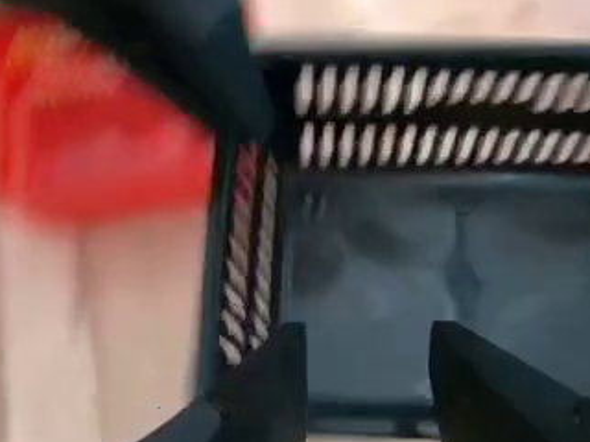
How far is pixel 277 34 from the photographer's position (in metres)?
0.402

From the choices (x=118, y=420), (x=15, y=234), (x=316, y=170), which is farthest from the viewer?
(x=15, y=234)

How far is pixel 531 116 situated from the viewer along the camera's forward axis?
7.81 inches

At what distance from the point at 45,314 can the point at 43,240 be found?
4.3 centimetres

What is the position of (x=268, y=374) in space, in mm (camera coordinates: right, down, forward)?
(-4, 21, 80)

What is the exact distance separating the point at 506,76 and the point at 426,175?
0.049 meters

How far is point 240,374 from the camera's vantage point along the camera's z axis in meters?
0.080

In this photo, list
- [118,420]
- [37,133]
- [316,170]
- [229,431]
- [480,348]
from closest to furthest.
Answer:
[229,431] < [480,348] < [316,170] < [118,420] < [37,133]

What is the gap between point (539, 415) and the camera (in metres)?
0.068

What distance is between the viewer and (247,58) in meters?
0.165

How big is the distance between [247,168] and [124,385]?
16.8 centimetres

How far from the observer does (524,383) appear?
77 mm

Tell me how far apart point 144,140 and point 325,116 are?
19.2 centimetres

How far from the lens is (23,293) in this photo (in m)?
0.320

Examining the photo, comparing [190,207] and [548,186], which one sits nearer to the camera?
[548,186]

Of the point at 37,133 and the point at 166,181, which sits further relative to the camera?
the point at 37,133

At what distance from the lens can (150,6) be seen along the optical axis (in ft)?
0.468

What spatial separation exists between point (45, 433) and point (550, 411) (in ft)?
0.908

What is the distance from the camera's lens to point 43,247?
33.2 cm

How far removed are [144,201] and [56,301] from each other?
72mm

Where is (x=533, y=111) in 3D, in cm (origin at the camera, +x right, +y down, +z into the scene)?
(7.8, -3.6, 19.6)

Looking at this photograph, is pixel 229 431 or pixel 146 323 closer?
pixel 229 431

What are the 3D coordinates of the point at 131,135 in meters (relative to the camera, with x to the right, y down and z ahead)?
(-0.098, -0.051, 0.365)
